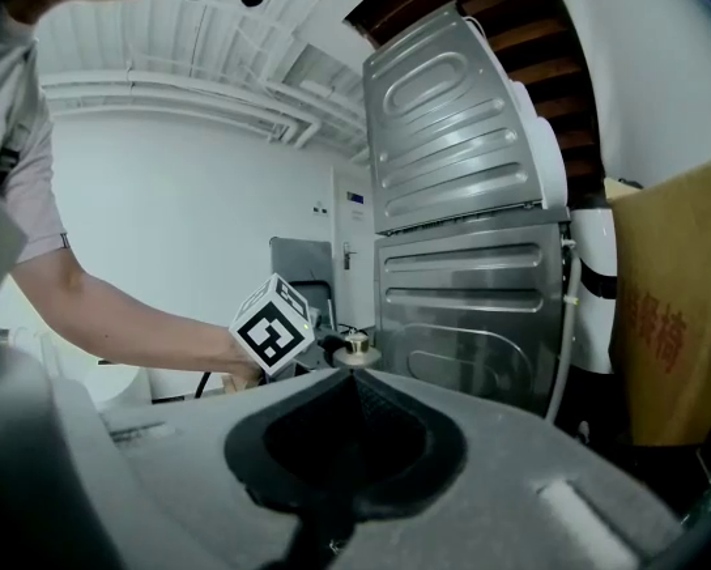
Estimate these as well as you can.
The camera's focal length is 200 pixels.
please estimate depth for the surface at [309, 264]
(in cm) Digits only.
187.5
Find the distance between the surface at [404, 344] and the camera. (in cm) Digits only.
58.5
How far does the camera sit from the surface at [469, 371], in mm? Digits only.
437
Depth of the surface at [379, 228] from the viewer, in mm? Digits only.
615
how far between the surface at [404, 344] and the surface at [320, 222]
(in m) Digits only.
1.948
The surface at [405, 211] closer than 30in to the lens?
Yes.
